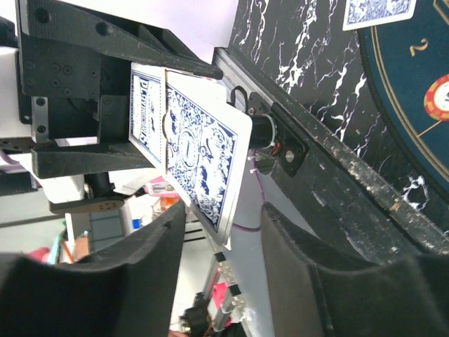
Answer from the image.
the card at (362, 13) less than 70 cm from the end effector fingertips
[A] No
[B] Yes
B
